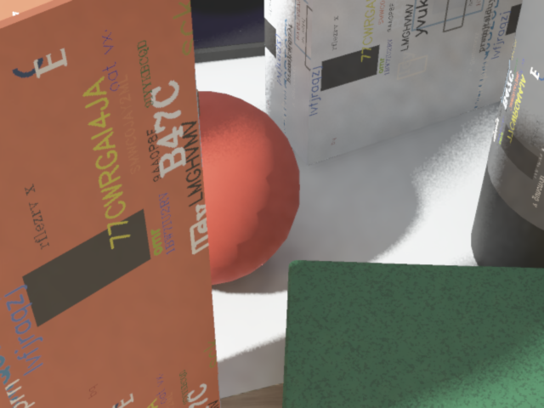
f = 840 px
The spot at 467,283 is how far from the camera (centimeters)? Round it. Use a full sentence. The spot at 467,283 has a depth from the camera of 27 centimeters.
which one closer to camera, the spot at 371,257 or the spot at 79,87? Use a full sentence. The spot at 371,257 and the spot at 79,87 differ in depth, and the closer of them is the spot at 79,87.
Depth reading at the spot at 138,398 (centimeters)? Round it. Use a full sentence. The camera is separated from the spot at 138,398 by 22 centimeters.
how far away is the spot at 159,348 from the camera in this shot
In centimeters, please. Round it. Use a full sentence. The estimated depth of the spot at 159,348 from the camera is 21 centimeters.
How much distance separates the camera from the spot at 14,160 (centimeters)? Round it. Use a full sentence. Looking through the camera, the spot at 14,160 is about 15 centimeters away.
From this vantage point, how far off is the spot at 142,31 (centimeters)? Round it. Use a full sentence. The spot at 142,31 sits 15 centimeters from the camera.
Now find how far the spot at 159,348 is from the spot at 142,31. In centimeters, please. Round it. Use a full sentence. The vector from the spot at 142,31 to the spot at 159,348 has a length of 9 centimeters.
